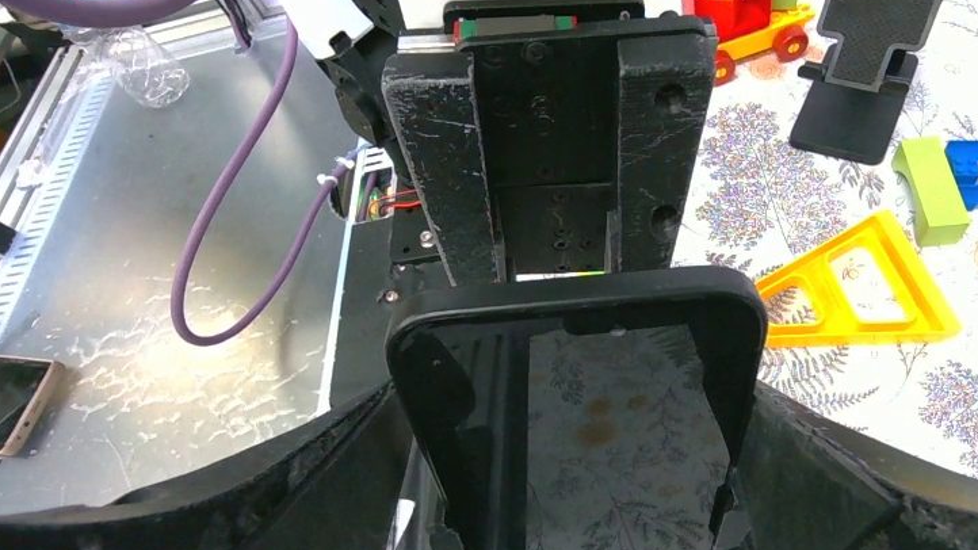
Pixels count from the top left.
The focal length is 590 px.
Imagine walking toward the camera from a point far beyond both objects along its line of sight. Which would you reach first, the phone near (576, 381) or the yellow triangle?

the yellow triangle

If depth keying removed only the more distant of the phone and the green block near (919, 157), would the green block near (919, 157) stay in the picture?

no

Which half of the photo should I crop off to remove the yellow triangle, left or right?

right

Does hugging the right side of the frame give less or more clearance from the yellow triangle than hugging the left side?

less

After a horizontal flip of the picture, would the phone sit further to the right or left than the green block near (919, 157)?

right

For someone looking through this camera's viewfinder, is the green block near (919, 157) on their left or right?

right

